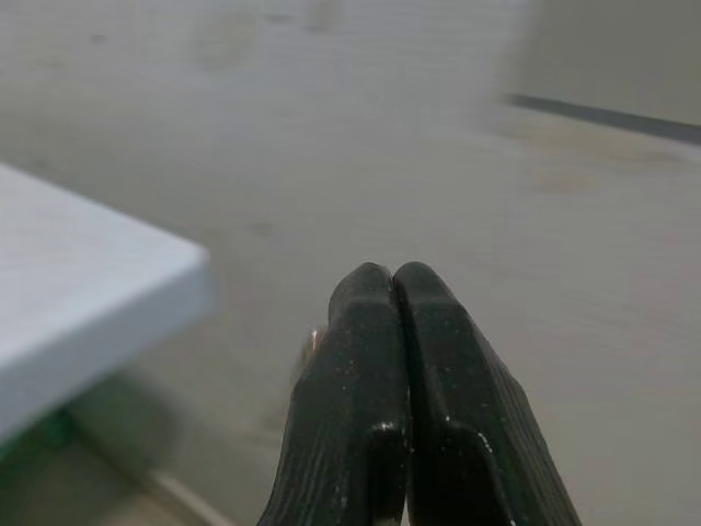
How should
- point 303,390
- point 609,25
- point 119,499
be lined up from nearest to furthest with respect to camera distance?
1. point 303,390
2. point 609,25
3. point 119,499

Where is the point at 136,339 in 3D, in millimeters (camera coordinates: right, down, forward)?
(-129, 50, 270)

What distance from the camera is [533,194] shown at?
0.308m

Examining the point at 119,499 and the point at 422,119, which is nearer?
the point at 422,119

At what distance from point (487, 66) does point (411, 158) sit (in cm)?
8.5

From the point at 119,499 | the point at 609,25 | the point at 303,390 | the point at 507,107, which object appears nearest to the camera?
the point at 303,390

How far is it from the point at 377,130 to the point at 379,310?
0.301 metres

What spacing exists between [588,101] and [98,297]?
0.315 m

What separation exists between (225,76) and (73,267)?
0.749ft

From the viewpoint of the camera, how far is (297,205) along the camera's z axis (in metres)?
0.428

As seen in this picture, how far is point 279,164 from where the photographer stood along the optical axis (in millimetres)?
419

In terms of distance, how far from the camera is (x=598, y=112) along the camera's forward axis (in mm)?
268

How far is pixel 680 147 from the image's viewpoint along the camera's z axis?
0.254 metres

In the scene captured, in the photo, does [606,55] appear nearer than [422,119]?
Yes

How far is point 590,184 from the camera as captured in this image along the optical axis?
11.26 inches

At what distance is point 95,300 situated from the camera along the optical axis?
253 mm

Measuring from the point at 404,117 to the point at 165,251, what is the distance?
0.200 metres

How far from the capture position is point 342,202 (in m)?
0.398

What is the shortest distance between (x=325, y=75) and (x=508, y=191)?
172 millimetres

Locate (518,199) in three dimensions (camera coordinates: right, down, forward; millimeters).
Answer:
(122, -41, 314)

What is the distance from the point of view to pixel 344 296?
8.0cm

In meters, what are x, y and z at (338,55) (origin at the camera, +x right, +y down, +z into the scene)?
(-0.007, -0.158, 0.345)
